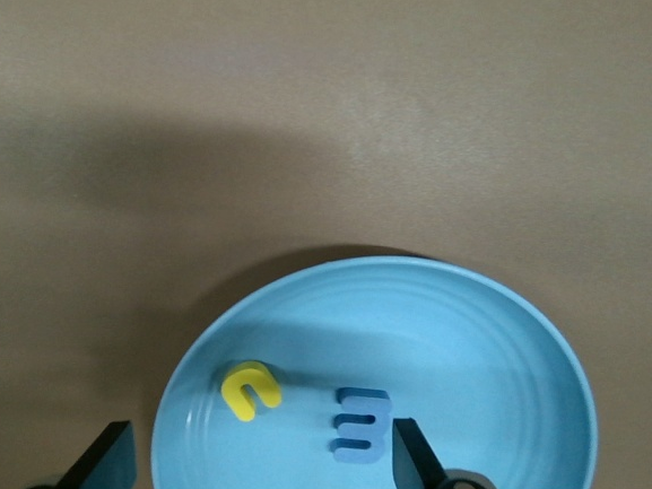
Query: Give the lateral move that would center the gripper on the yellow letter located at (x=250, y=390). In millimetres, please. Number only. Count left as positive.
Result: +9
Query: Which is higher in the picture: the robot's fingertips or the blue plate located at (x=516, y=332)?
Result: the blue plate located at (x=516, y=332)
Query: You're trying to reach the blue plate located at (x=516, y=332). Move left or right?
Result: right
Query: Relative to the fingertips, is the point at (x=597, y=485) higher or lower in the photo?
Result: lower
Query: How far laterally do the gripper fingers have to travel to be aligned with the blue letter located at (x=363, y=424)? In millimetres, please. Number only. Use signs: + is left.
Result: -44
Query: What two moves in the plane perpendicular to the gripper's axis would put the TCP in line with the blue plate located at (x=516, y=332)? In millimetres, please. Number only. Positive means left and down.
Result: (-109, -27)
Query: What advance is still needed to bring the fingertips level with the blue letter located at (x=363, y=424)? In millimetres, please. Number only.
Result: 39
